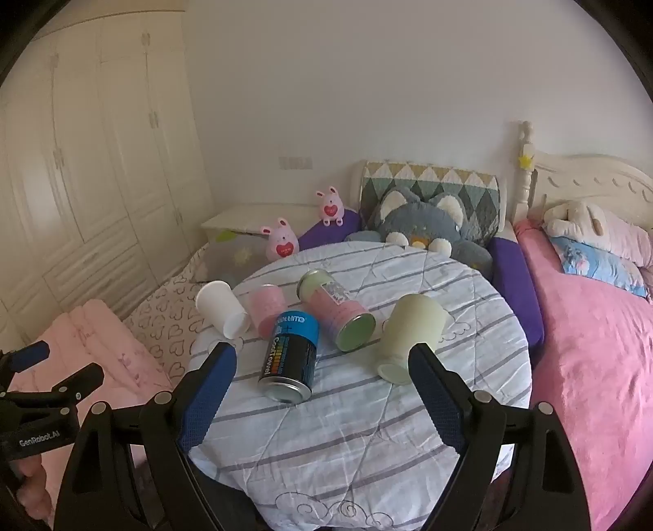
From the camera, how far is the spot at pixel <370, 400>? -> About 28.2 cm.
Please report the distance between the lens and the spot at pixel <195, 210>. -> About 188.5 cm.
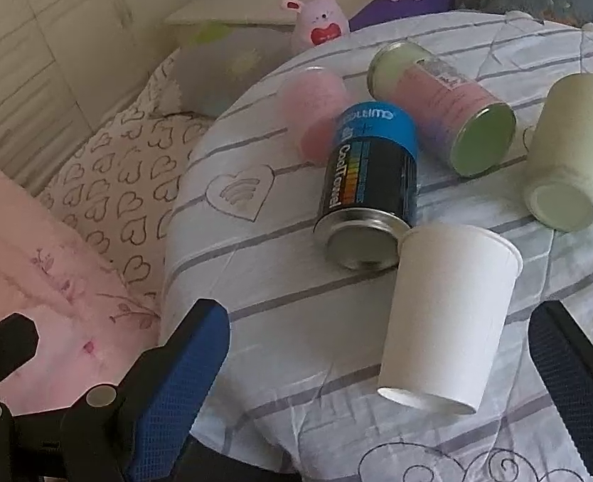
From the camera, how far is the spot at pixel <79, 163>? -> About 135.5 cm.
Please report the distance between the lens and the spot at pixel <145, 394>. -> About 8.2 cm.
